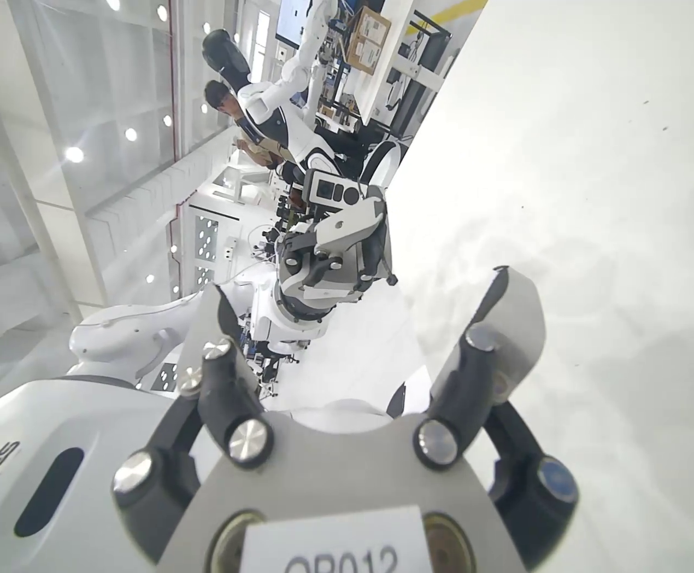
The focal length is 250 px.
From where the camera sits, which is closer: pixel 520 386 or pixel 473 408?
pixel 473 408

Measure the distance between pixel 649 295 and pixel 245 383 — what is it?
21.4 centimetres

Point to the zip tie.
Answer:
[392,279]

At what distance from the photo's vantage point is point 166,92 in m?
3.821

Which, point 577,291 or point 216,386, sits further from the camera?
point 577,291

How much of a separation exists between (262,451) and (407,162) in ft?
1.762

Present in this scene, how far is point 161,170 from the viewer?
14.001 feet

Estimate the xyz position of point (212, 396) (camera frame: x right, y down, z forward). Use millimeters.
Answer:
(-37, 30, 74)

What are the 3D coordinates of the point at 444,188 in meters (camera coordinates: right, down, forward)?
(0.147, -0.148, 0.342)

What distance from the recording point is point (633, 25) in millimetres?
144

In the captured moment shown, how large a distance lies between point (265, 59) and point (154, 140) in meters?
2.220

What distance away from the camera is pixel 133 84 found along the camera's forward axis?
3291 mm

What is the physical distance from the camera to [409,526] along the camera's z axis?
0.047 meters

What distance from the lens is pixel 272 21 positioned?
141.95 inches

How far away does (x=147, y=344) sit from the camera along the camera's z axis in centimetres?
47.0

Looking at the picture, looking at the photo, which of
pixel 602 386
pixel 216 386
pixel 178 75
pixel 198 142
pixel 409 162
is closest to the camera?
pixel 216 386

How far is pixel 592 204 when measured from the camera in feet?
0.526

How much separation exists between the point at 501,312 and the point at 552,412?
15.2 centimetres
